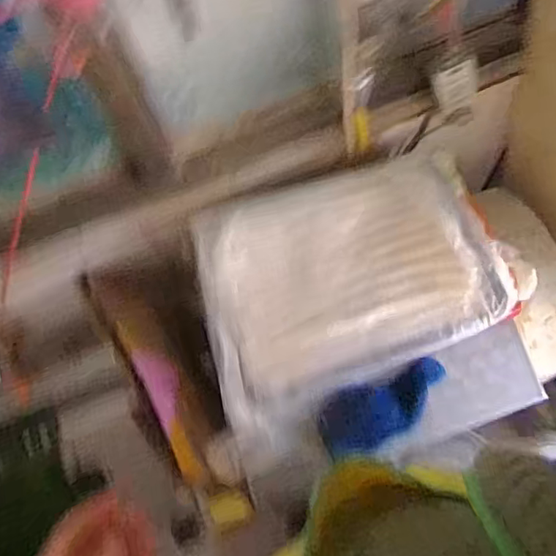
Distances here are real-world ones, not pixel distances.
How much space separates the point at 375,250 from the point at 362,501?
0.45 metres

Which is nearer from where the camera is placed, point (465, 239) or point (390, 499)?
point (390, 499)

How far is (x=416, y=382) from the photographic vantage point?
0.76 metres

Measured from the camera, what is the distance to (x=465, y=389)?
0.79m

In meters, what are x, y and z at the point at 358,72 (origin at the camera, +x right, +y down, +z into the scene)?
(0.110, -0.279, 0.728)

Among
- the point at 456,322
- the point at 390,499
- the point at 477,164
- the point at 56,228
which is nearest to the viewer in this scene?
the point at 390,499

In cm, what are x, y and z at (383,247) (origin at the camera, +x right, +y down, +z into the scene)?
(14.9, -4.3, 77.5)

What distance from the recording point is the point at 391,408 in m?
0.76

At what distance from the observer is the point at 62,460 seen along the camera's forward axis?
115.0cm

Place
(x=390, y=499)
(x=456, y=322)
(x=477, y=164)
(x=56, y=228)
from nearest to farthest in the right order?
(x=390, y=499) < (x=456, y=322) < (x=56, y=228) < (x=477, y=164)

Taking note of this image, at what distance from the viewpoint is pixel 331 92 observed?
2.693ft

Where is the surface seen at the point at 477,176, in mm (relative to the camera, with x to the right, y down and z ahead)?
(428, -216, 1158)

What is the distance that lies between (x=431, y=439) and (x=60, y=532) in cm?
47.4

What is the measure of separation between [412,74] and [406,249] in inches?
10.12

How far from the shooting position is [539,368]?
935 mm

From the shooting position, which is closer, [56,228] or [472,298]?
[472,298]

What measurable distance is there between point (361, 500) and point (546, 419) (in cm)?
109.3

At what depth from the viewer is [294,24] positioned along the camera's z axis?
72.4 cm

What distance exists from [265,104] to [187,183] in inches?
6.82

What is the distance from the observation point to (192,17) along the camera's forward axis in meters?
0.67

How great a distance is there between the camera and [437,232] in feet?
2.49

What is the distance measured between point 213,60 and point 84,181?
0.27m
